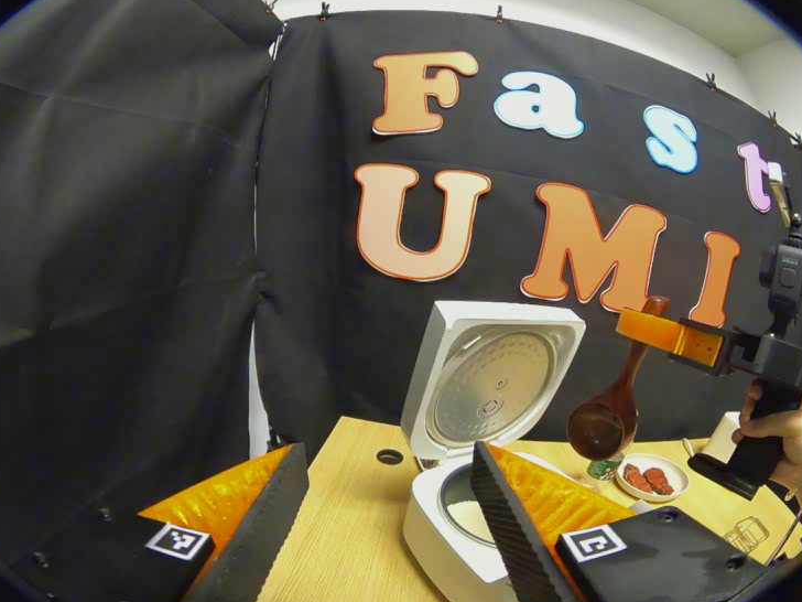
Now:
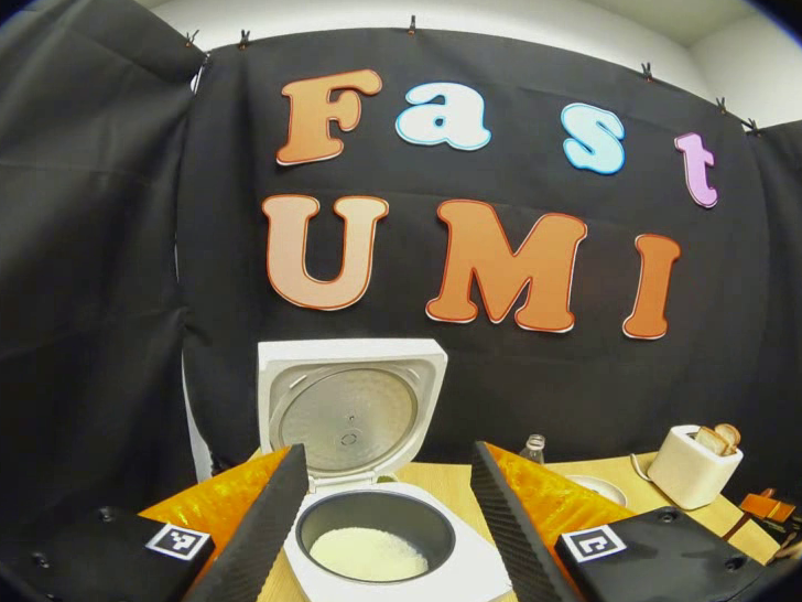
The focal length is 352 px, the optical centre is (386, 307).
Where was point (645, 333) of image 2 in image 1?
[706, 323]
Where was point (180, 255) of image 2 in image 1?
[259, 220]
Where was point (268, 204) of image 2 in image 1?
[362, 172]
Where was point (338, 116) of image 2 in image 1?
[436, 92]
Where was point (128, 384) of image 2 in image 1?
[199, 353]
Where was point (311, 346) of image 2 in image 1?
[479, 307]
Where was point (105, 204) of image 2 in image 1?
[188, 159]
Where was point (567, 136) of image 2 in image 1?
[650, 134]
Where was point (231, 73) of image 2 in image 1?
[314, 43]
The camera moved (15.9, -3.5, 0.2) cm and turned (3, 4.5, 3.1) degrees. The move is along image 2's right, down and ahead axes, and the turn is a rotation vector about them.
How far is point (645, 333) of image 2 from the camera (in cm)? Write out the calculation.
Same point in image 1: (706, 323)
Lens distortion: too large to triangulate
Estimated depth ≈ 74.1 cm
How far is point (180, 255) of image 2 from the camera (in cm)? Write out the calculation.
Same point in image 1: (259, 220)
Lens distortion: too large to triangulate
Estimated depth ≈ 87.2 cm
